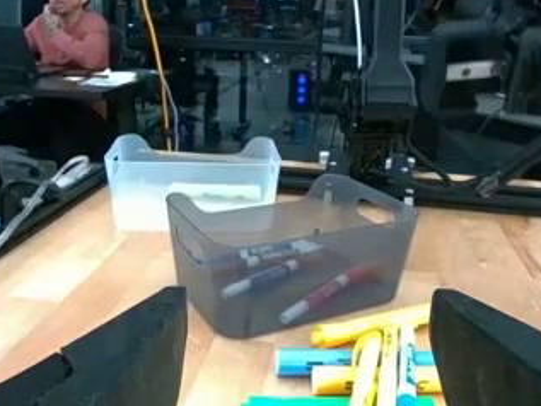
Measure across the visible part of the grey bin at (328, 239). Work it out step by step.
Real size ≈ 19.9 cm
Edges: (176, 269), (410, 240)
Size in pixels = √((410 - 176)² + (269 - 240)²) = 236 px
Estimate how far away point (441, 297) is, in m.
0.103
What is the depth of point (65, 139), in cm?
258.5
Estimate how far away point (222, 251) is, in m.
0.399
